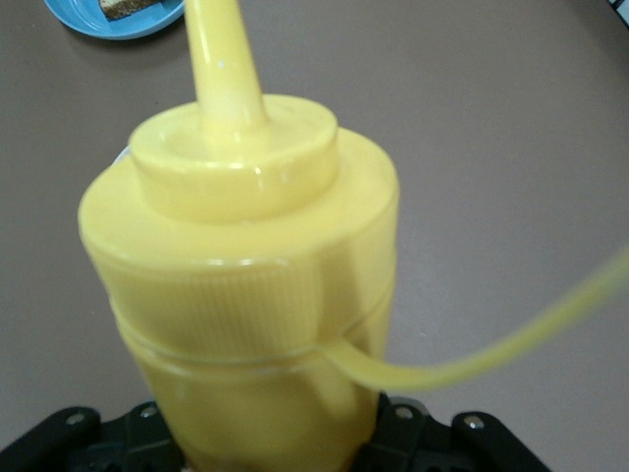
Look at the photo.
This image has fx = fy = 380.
> Depth of pixel <613, 210> from the viewer?
Around 349 mm
> Of pixel <245, 30> and pixel <507, 228>, is the latter farther from the camera?
No
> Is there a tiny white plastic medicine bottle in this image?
No
